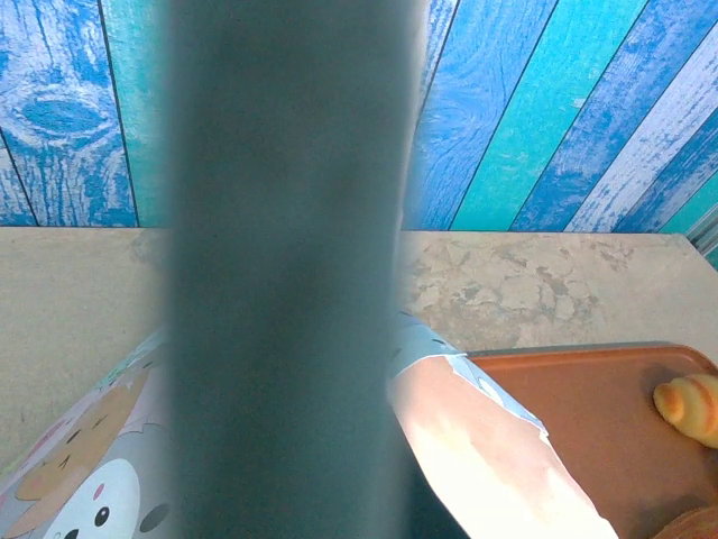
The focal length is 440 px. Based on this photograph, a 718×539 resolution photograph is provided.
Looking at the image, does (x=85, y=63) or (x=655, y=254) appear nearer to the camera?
(x=85, y=63)

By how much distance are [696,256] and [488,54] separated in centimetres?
49.3

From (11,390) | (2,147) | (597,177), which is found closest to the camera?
(11,390)

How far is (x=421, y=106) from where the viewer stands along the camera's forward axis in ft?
1.464

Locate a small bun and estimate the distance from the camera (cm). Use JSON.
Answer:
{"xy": [690, 404], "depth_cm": 42.3}

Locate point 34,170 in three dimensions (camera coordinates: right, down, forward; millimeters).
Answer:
(-306, -93, 405)

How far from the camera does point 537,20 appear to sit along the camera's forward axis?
0.404 meters

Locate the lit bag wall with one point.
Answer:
(494, 449)

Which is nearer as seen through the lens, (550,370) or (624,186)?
(550,370)

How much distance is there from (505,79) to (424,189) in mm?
148

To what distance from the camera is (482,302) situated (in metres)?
0.498

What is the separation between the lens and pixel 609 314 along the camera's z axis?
53.1cm

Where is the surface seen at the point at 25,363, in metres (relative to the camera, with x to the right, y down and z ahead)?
(-0.265, 0.074, 0.342)

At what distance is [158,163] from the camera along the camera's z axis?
428 mm

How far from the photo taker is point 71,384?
1.115ft

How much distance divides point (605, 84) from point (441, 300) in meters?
0.295

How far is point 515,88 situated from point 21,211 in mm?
516

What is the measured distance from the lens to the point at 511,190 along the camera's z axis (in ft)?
1.842

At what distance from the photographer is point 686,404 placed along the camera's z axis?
0.425 m
